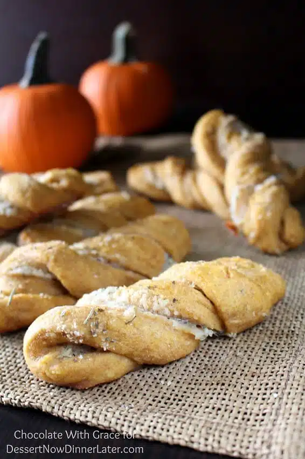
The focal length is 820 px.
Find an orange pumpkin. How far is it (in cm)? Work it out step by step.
Position in the image: (126, 89)
Edge pixels: (115, 30), (138, 132)
Size in the image = sqrt((138 - 115)^2 + (132 - 30)^2) = 105 px
Actual size: about 9.4 cm
Distance from the camera = focal length * actual size / size in the image = 820 * 9.4 / 105 = 73.4 cm
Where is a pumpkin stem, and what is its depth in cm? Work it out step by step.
Position in the image: (37, 62)
Edge pixels: (32, 85), (43, 32)
Size in the image = sqrt((43 - 32)^2 + (85 - 32)^2) = 54 px
Actual size: about 4.4 cm
Distance from the camera = focal length * actual size / size in the image = 820 * 4.4 / 54 = 66.8 cm
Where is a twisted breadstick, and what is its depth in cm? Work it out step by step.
Position in the image: (148, 322)
Edge pixels: (26, 360), (280, 278)
Size in the image = sqrt((280 - 26)^2 + (360 - 278)^2) = 267 px
Actual size: about 14.6 cm
Distance from the camera = focal length * actual size / size in the image = 820 * 14.6 / 267 = 44.8 cm
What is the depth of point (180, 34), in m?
0.78
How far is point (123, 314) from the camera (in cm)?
44.7
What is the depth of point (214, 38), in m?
0.77
